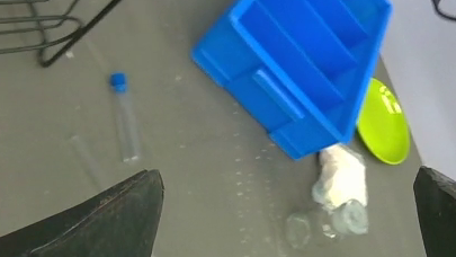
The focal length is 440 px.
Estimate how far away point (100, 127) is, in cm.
39.7
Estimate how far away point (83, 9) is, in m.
0.427
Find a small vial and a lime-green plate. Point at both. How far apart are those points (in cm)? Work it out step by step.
Small vial: at (126, 123), depth: about 41.7 cm
Lime-green plate: at (384, 131), depth: about 73.6 cm
Offset in the image plane: about 31.8 cm
Depth offset = 73.6 - 41.7 = 31.9 cm
Total distance = sqrt(offset in the image plane^2 + depth offset^2) = sqrt(31.8^2 + 31.9^2) = 45.0 cm
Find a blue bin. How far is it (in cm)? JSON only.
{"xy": [292, 50], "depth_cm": 55.2}
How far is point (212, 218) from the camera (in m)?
0.447
